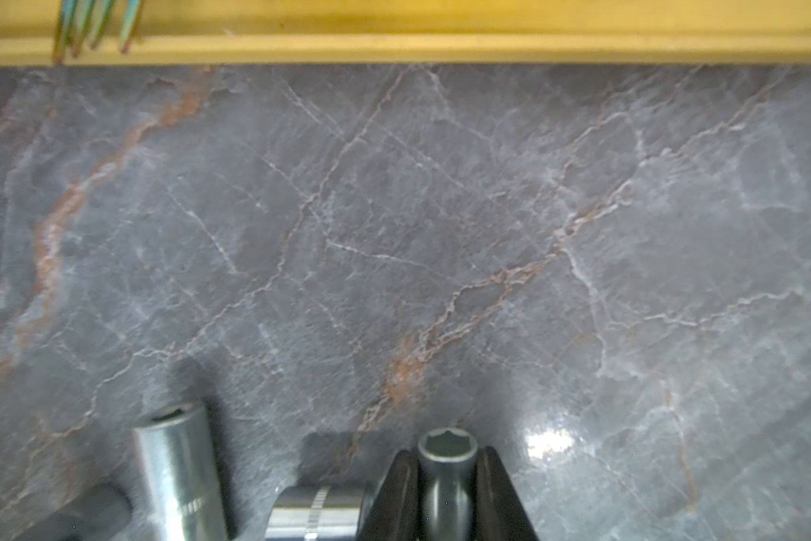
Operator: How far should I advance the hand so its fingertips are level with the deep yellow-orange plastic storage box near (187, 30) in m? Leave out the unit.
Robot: 0.042
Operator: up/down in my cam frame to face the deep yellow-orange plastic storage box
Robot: up
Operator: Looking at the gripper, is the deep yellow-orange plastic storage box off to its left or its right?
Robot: left
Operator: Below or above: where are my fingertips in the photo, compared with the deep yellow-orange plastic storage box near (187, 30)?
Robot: below
